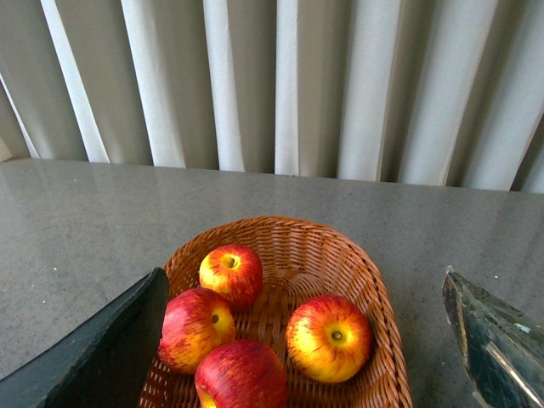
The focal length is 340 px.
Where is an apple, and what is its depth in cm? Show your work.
Location: (242, 374)
Edge pixels: (195, 373), (285, 373)
Apparent span = 285 - 195 = 90 px
Actual span ≈ 6.6 cm
Distance from the camera = focal length * actual span / apparent span = 340 * 6.6 / 90 = 24.9 cm
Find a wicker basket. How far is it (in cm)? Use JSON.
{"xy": [310, 261], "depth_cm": 43.0}
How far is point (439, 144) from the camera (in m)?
0.615
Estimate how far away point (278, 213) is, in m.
0.581
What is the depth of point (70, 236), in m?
0.535
